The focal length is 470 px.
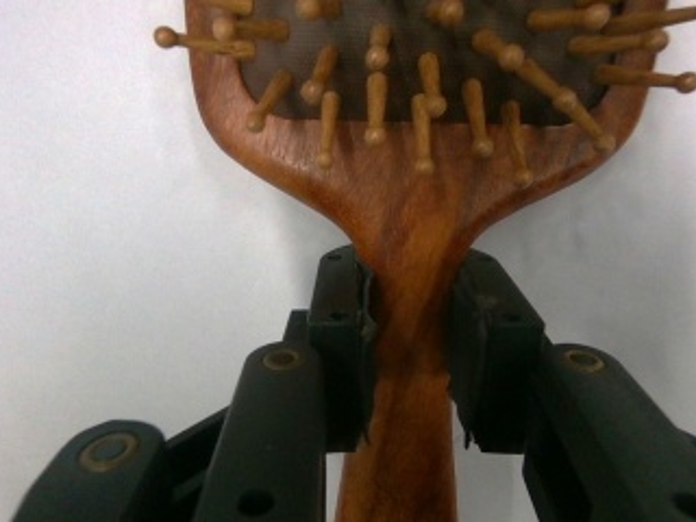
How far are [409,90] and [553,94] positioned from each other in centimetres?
2.0

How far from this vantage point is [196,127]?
10.0 cm

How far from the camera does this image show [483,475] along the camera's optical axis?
0.120 metres

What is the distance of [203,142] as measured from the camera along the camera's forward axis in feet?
0.329

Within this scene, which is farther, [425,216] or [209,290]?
[209,290]

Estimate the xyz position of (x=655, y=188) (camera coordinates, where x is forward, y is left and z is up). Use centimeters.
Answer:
(10.5, -7.0, 1.7)

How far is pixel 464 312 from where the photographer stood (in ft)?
0.253

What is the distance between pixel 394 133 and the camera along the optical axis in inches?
2.96

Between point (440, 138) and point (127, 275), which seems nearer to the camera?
point (440, 138)

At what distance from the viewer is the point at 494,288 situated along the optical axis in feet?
0.255

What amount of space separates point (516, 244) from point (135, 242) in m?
0.086

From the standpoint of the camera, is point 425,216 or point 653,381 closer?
point 425,216

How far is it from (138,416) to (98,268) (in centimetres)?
3.8

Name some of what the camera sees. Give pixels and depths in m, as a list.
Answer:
- hairbrush (420,120): 0.069 m

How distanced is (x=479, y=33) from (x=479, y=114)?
1.1cm

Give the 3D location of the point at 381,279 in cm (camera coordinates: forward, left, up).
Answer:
(8.1, -0.6, -0.3)

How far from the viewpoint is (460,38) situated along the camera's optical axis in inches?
2.61

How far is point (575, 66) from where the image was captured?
0.069m
